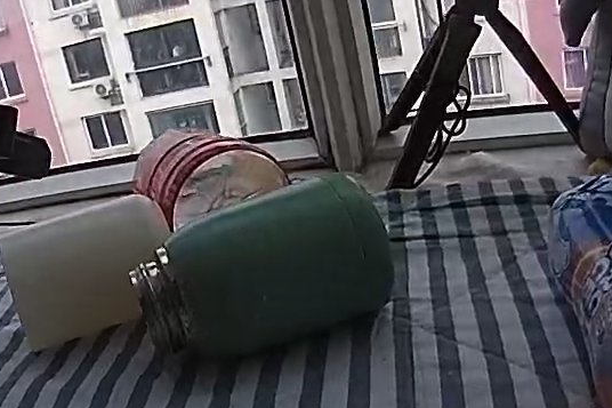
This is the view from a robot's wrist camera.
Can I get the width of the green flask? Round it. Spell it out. Seven centimetres.
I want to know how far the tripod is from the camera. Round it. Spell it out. Forty-eight centimetres.
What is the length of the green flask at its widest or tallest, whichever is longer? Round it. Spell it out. Thirteen centimetres.
